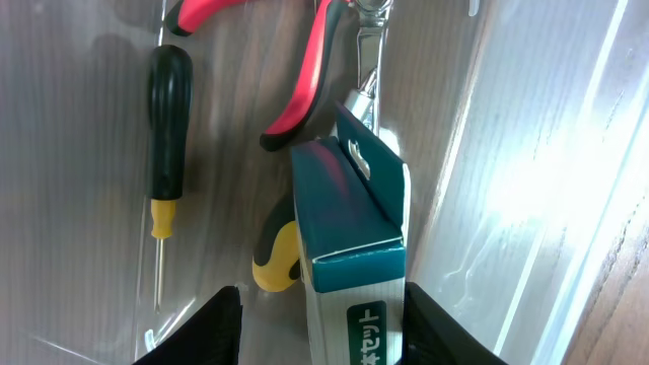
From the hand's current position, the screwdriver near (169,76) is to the left.
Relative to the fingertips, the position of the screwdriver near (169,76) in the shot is higher.
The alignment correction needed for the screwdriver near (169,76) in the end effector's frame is 75mm left and 49mm up.
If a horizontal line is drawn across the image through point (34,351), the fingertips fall above it.
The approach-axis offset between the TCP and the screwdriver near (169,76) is 93mm.
